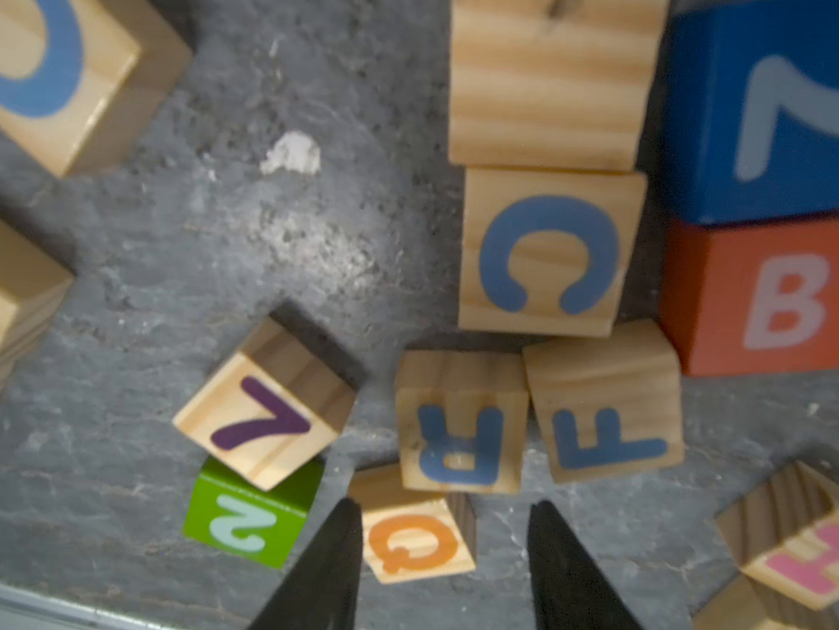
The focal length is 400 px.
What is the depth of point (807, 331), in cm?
7.4
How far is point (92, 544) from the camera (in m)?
0.142
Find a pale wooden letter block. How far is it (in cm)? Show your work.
Location: (460, 392)
Edges: (459, 490), (463, 352)
Size in pixels = sqrt((463 - 459)^2 + (490 - 352)^2) = 138 px
Physical size: about 3.2 cm
Depth = focal length * physical size / size in pixels = 400 * 3.2 / 138 = 9.3 cm
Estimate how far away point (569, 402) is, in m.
0.085
